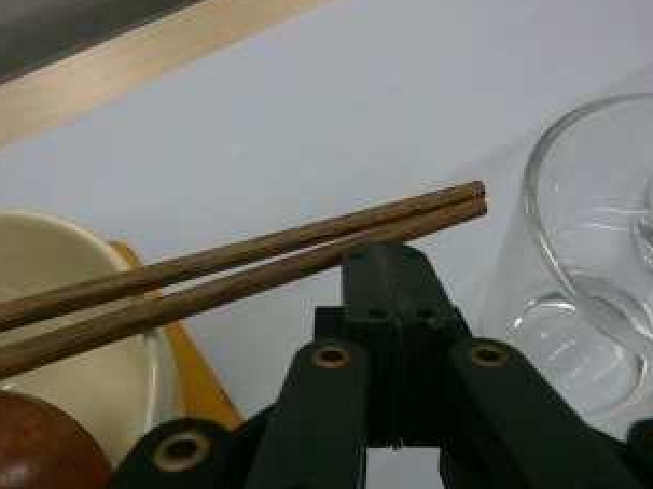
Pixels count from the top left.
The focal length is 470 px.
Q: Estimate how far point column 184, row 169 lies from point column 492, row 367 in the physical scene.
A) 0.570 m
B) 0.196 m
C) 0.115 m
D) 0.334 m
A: B) 0.196 m
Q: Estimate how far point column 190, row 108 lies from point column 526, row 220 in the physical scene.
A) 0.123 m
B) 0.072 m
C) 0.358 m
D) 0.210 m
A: D) 0.210 m
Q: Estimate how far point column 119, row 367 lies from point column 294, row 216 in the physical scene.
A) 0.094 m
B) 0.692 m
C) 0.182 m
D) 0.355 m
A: A) 0.094 m
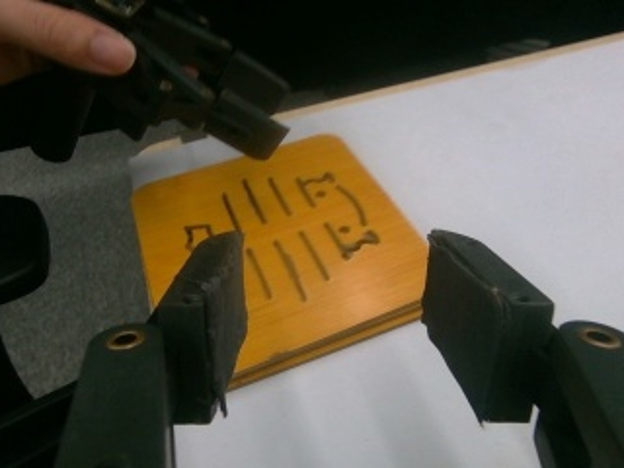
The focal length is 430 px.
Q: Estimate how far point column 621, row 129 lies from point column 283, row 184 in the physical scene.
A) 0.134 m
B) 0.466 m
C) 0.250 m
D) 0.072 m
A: C) 0.250 m
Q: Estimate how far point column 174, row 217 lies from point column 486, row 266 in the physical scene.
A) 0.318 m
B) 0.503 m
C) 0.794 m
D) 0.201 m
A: D) 0.201 m
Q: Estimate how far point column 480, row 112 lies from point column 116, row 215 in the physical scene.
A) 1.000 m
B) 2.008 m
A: A) 1.000 m
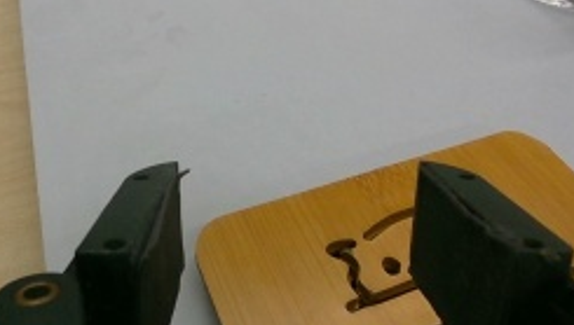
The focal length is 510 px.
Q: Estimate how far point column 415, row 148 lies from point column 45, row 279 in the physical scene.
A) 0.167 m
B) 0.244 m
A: A) 0.167 m
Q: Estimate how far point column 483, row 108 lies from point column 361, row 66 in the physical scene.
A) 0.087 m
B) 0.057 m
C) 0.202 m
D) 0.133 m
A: B) 0.057 m
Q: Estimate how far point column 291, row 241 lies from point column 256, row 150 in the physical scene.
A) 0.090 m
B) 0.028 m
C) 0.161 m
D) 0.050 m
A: D) 0.050 m
